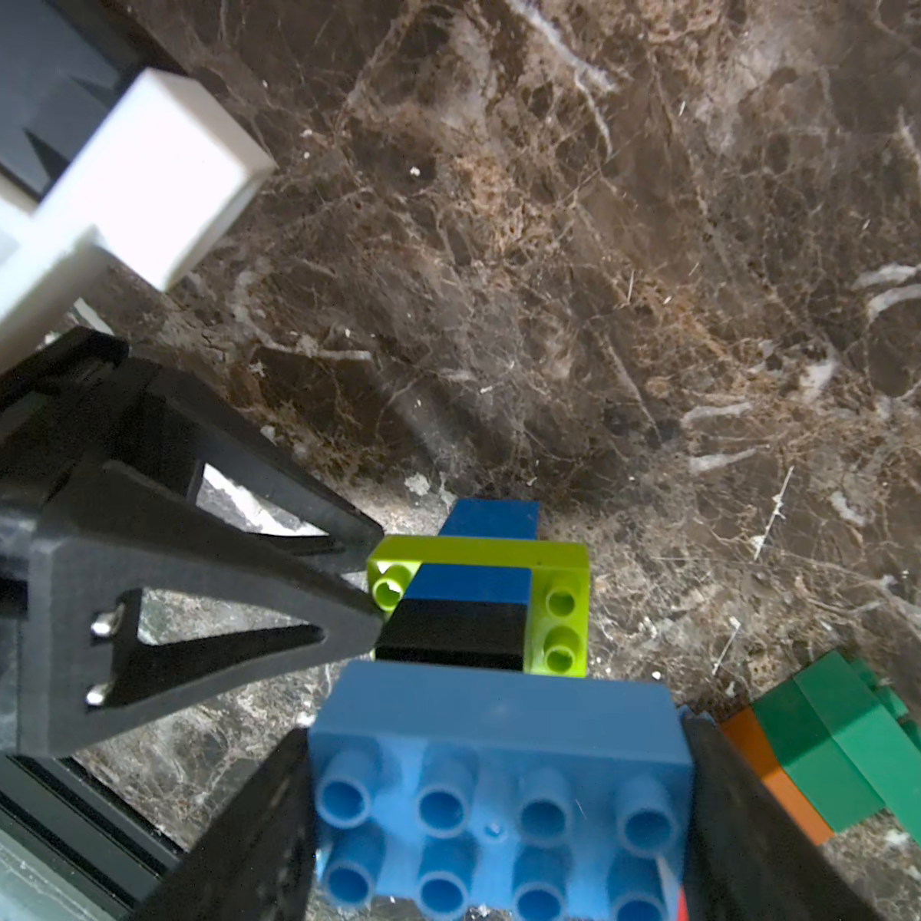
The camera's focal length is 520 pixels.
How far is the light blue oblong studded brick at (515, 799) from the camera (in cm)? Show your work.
Physical span ≈ 6.1 cm
Edges: (313, 782), (691, 814)
Span in pixels = √((691 − 313)² + (814 − 782)²) = 379 px
Distance = focal length × physical span ÷ span in pixels = 520 × 6.1 ÷ 379 = 8.4 cm
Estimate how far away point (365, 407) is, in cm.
19.9
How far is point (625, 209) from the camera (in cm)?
17.5
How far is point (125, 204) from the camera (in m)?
0.091
